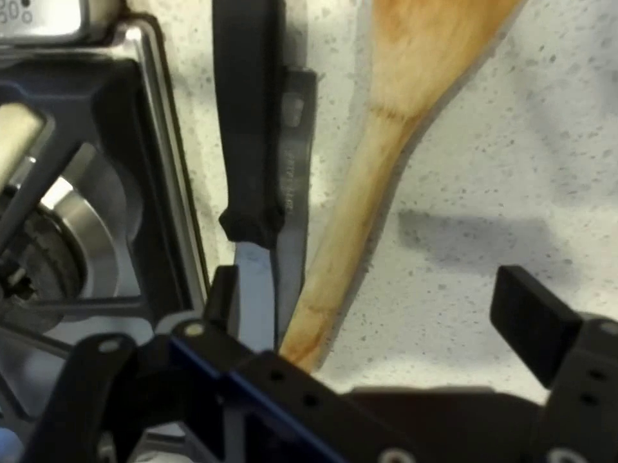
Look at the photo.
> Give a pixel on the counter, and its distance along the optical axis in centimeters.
(477, 154), 22 centimeters
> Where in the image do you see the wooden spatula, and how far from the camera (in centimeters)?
(365, 187), 24 centimeters
